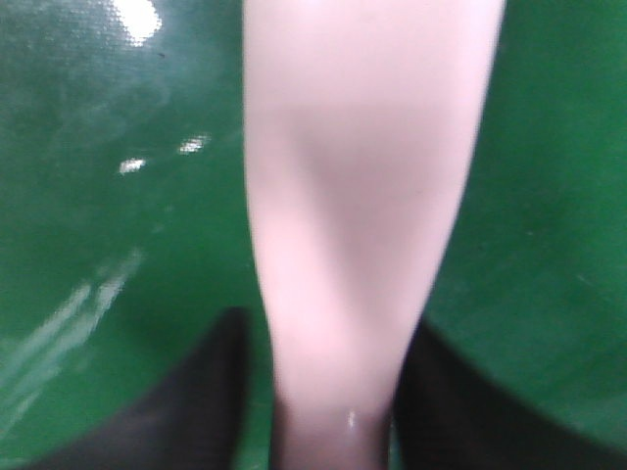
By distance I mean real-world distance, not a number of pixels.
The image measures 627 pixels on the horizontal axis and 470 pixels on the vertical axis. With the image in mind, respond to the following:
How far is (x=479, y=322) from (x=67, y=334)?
0.446 feet

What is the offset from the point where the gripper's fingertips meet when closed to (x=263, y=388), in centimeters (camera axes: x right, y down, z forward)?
(-1.8, 2.9, 5.0)

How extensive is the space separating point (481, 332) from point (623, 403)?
0.231ft

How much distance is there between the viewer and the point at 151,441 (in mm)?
63

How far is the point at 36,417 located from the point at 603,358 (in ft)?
0.66

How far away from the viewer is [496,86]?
136mm

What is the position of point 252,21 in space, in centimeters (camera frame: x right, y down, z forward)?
(-1.2, -3.8, 9.4)

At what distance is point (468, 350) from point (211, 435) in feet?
0.37

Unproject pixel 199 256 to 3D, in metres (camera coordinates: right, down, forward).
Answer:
(-0.035, 0.012, 0.149)

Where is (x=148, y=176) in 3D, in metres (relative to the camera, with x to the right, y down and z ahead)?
(-0.047, -0.012, 0.139)

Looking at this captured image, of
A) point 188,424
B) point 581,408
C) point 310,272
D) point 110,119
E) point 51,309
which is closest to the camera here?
point 188,424

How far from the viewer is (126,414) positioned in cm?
7.1

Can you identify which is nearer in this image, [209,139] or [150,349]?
[209,139]

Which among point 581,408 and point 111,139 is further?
point 581,408

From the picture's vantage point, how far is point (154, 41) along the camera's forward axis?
0.12 meters

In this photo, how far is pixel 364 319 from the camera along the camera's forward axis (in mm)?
90

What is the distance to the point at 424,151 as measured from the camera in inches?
3.26

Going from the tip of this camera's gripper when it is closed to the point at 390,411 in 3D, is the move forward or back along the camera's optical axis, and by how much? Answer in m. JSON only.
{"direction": "back", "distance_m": 0.020}

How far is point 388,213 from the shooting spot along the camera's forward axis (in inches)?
3.33

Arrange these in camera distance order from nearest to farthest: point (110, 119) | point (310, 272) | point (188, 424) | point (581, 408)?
point (188, 424), point (310, 272), point (110, 119), point (581, 408)

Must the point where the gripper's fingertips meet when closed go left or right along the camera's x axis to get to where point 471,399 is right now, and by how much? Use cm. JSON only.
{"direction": "right", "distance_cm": 2.6}

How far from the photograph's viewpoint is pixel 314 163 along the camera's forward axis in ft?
0.27

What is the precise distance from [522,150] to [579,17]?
38 millimetres

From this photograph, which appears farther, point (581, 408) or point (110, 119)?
point (581, 408)

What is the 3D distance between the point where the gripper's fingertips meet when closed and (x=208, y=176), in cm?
5.6

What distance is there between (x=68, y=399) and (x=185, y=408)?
4.63 inches

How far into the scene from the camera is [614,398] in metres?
0.18
